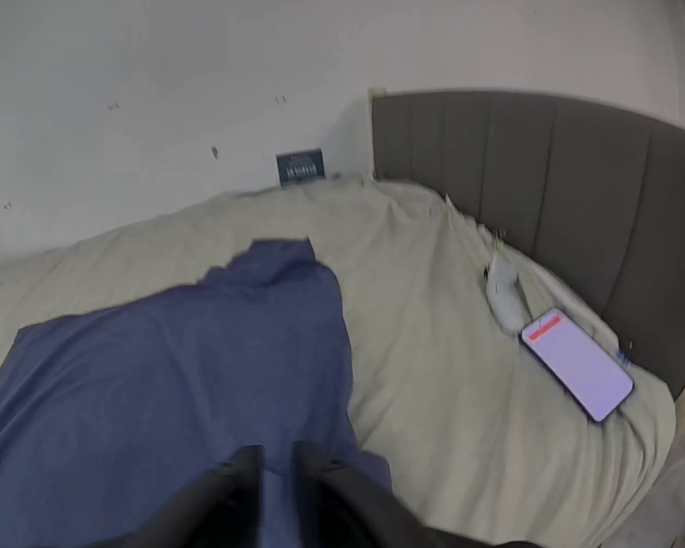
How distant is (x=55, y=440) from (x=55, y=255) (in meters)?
0.937

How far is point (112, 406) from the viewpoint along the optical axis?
10.97 inches

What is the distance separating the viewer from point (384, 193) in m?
0.801

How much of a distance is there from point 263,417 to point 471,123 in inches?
24.76

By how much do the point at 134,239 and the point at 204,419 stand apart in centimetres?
73.5

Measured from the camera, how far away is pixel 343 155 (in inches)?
47.11

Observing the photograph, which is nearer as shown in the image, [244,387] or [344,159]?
[244,387]

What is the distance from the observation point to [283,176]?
3.815ft

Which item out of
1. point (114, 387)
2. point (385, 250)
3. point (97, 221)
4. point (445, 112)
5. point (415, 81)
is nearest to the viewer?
point (114, 387)

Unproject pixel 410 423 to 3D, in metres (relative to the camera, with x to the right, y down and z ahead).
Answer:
(0.071, 0.142, 0.276)

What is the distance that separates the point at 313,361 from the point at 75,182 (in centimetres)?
122.6

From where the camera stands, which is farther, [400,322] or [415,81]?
[415,81]

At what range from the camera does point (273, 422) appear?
27.9 cm

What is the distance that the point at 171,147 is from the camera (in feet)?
3.197

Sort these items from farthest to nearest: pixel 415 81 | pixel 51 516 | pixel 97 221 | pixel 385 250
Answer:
pixel 415 81 > pixel 97 221 > pixel 385 250 > pixel 51 516

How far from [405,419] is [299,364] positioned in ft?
0.440

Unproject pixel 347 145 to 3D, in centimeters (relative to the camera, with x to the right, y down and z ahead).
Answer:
(3.3, -50.9, 118.3)

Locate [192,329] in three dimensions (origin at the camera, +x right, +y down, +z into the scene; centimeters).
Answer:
(-20.7, 7.5, 39.0)

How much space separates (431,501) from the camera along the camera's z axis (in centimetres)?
20.7

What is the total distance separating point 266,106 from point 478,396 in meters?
1.118

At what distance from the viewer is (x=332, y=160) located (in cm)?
119.4

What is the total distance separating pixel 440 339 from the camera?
37.0cm

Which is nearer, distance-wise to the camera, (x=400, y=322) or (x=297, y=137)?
(x=400, y=322)
